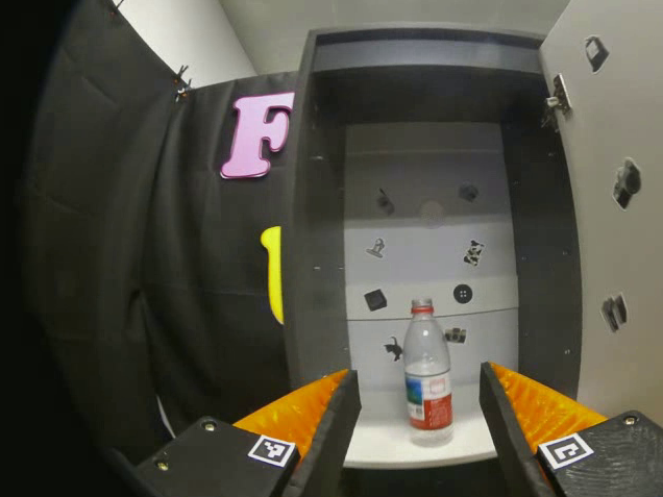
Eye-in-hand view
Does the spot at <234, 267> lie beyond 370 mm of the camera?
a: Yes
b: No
a
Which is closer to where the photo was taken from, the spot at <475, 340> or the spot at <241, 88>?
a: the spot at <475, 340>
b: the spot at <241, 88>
a
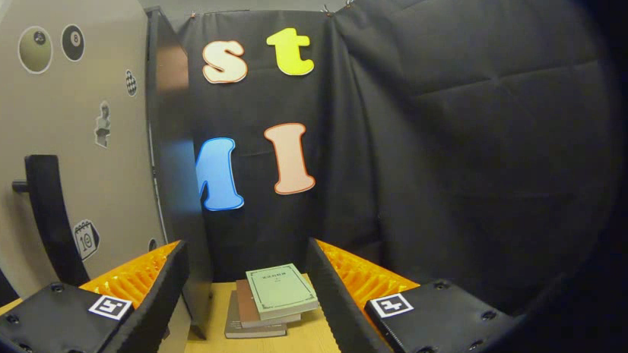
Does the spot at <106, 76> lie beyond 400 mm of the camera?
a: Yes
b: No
b
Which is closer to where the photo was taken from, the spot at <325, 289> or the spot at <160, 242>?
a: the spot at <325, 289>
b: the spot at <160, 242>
a
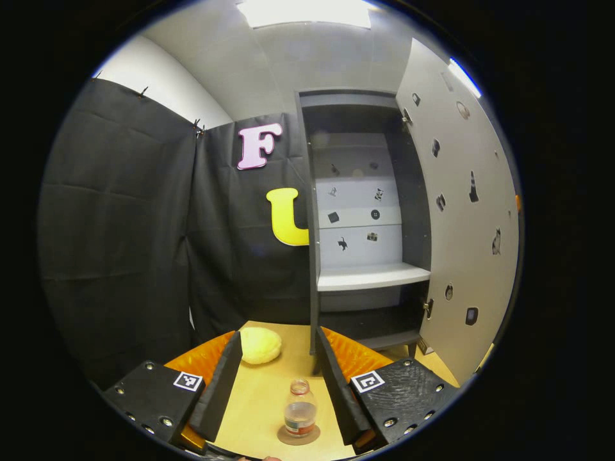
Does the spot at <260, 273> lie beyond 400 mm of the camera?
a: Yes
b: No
a
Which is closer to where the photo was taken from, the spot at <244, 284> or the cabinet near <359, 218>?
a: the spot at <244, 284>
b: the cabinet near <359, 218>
b
